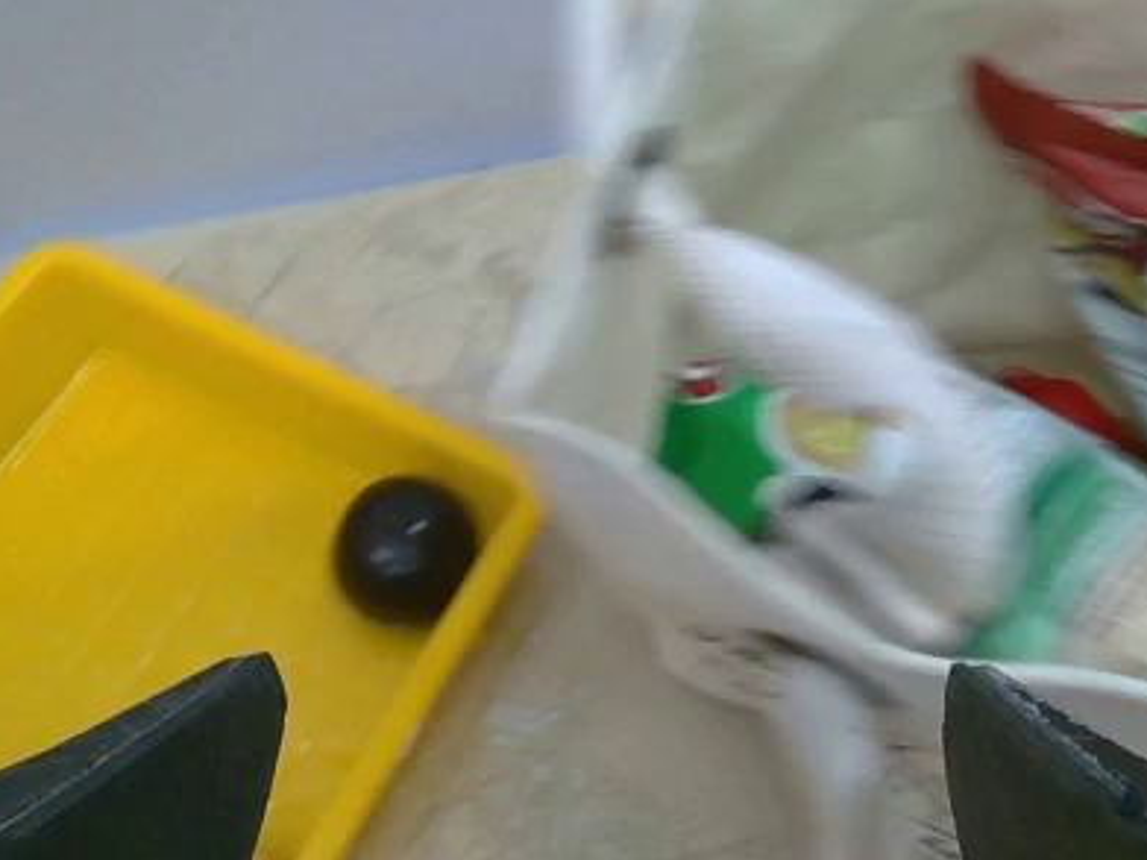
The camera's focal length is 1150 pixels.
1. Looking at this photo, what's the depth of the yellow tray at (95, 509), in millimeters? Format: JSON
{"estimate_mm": 493}
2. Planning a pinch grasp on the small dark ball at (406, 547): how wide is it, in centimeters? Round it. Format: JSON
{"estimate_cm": 5}
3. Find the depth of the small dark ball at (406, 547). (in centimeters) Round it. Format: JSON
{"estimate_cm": 45}
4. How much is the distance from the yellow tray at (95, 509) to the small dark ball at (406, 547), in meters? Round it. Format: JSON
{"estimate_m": 0.15}
